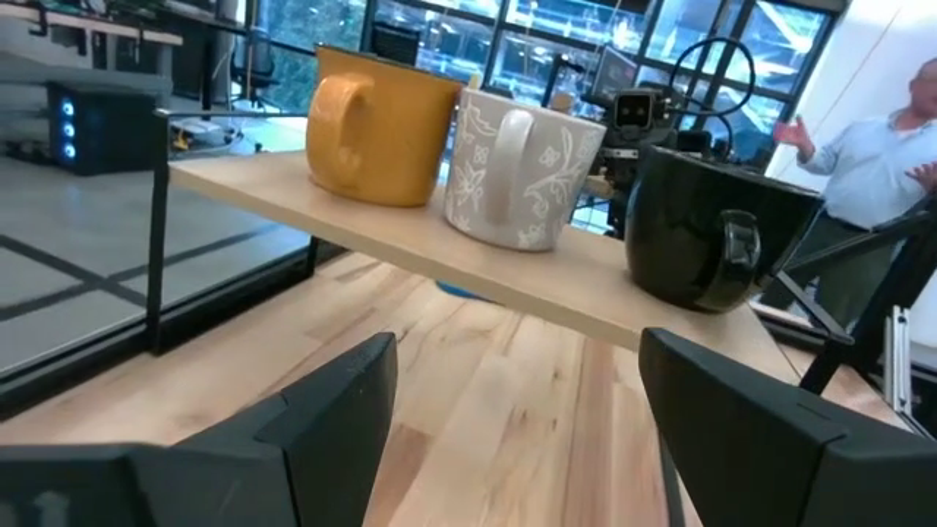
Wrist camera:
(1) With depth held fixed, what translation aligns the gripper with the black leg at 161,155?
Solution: Left 8.3 inches / up 0.8 inches.
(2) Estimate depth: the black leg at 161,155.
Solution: 11.8 inches.
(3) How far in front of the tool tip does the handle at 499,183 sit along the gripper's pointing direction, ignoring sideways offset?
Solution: 6.6 inches.
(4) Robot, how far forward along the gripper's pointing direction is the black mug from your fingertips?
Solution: 6.5 inches.
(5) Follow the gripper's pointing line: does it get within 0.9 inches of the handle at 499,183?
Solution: Yes.
